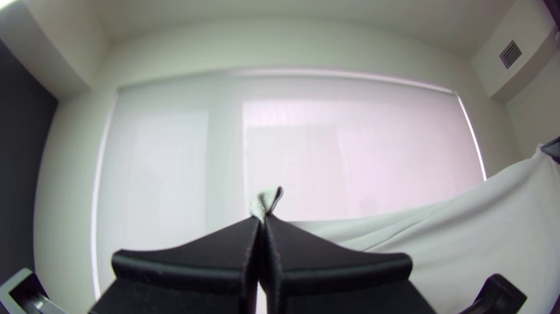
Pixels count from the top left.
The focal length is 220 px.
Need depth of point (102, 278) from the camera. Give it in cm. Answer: 52.4 centimetres
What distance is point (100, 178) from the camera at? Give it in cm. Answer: 65.5 centimetres
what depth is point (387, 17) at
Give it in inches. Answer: 33.4 inches
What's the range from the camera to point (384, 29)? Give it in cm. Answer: 92.7 centimetres
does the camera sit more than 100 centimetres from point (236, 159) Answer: no
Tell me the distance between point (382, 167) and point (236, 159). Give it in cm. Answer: 51.5 centimetres
